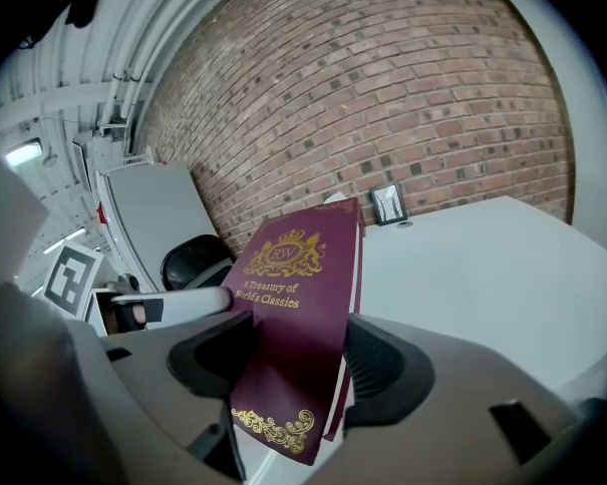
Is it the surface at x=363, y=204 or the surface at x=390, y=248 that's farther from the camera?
surface at x=363, y=204
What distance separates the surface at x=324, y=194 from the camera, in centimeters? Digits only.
62.6
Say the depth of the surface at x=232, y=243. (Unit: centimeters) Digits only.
101.0
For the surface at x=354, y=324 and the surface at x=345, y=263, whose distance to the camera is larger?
surface at x=345, y=263
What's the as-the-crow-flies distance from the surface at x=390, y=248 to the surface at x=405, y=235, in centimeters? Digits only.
7.7
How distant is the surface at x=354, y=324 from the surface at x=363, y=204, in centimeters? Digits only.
58.6
